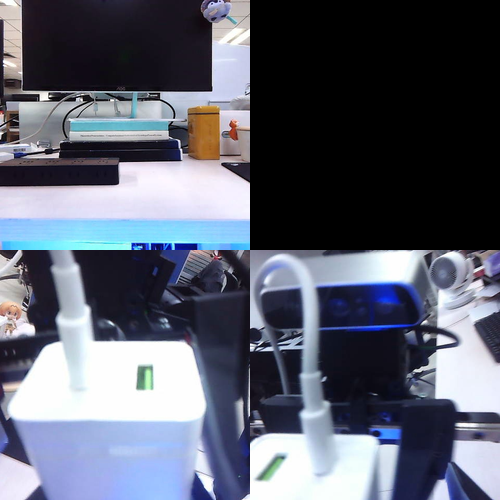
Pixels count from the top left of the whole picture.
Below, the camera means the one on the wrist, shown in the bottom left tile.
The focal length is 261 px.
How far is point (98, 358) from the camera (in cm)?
6.4
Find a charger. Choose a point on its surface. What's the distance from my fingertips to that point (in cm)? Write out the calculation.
Where the fingertips would meet: pixel (124, 467), depth ≈ 9.5 cm
Charger: pixel (107, 419), depth ≈ 5.3 cm
Ahead = object depth − fingertip depth = 5.3 − 9.5 = -4.2 cm
Right of the fingertips ≈ 0.1 cm
Down from the fingertips ≈ -2.6 cm
Total distance = √(ahead² + right² + down²) = √((-4.2)² + 0.1² + (-2.6)²) = 4.9 cm
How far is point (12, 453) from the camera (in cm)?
46.5
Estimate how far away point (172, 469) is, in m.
0.06
